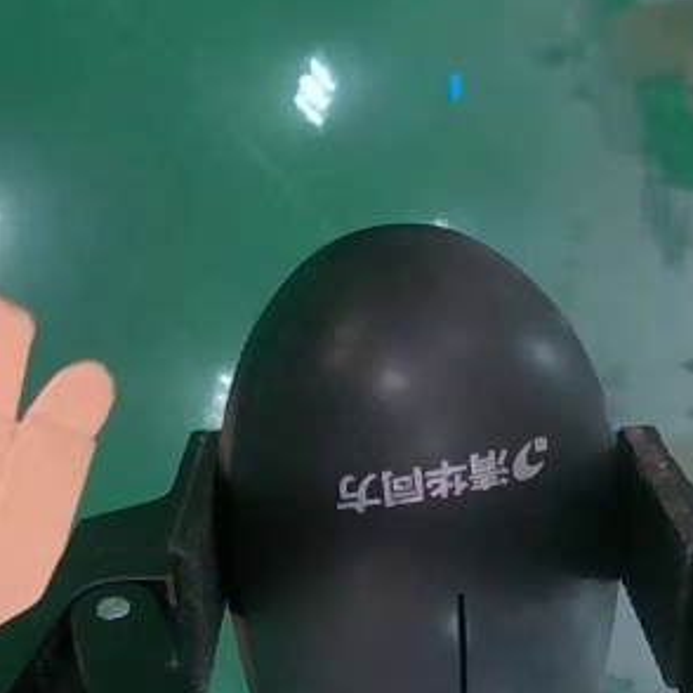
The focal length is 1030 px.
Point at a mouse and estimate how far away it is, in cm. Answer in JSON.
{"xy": [416, 578], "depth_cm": 13.4}
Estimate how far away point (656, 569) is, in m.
0.138
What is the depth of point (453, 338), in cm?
13.2
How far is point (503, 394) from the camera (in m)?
0.133
